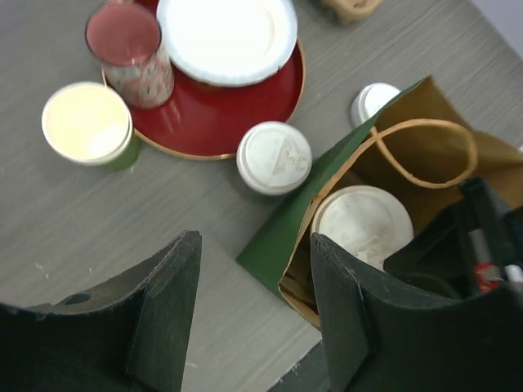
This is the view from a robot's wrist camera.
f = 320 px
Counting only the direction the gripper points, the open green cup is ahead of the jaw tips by 21cm.
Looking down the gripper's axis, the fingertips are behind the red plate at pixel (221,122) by 32cm.
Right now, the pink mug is 33cm from the gripper tips.
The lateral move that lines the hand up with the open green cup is 19cm to the left.
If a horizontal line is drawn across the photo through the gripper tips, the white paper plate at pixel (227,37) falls above it.
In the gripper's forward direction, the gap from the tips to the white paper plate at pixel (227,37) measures 43cm.
